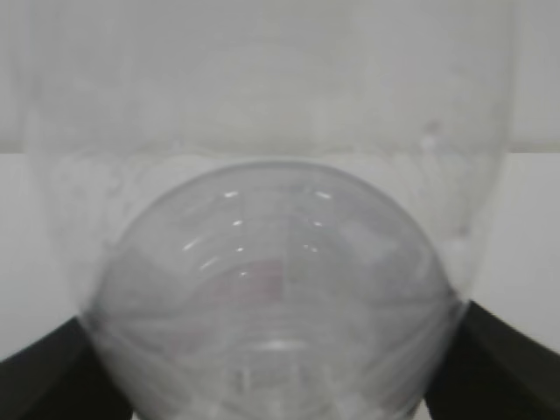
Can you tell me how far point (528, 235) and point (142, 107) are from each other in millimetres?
273

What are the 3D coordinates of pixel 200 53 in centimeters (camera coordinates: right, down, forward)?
(-5.8, -10.0, 30.8)

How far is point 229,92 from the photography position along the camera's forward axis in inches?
12.55

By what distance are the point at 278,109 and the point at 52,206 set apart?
0.168m

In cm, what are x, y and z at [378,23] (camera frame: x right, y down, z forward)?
(6.4, -11.4, 28.9)

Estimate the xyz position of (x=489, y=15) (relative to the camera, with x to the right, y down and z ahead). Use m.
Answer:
(0.133, -0.115, 0.278)

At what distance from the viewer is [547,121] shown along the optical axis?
1.068 ft

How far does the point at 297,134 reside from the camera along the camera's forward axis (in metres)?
0.327

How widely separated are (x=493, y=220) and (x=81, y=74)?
0.296 metres

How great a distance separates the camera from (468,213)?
0.275 metres

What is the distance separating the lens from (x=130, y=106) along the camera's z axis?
12.55 inches

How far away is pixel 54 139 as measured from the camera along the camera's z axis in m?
0.320

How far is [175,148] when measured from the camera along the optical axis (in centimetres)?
32.8

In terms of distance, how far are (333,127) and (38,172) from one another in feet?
0.704

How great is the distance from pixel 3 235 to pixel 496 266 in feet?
0.942

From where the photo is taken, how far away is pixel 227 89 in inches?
12.53

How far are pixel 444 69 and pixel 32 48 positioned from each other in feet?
0.941

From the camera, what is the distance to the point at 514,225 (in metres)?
0.264
